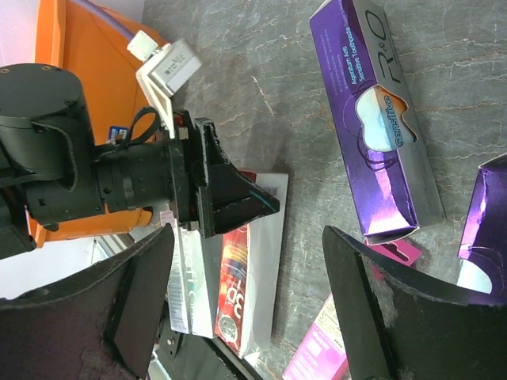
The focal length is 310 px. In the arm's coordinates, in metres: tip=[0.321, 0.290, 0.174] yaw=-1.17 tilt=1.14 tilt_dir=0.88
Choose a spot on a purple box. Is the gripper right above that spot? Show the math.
Purple box: at (483, 247)
Going straight down, the gripper lands at: (356, 225)
Offset right in the image ≈ 0.076 m
Offset up in the image ≈ -0.010 m
Image right, in the arm's axes = (cos(yaw), sin(yaw)) = (cos(-1.17), sin(-1.17)) = (0.390, -0.921)
Image up, in the arm's axes = (-sin(yaw), cos(yaw)) = (0.921, 0.390)
Move = offset right · image right + offset up · image up = 0.076 · (0.390, -0.921) + (-0.010) · (0.921, 0.390) = (0.020, -0.074) m
Goal = tip + move = (0.321, 0.290) + (0.020, -0.074) = (0.341, 0.216) m
Length of the move = √(0.020² + (-0.074)²) = 0.077 m
Lined up (within 0.02 m)? 0.077 ≥ 0.02, so no
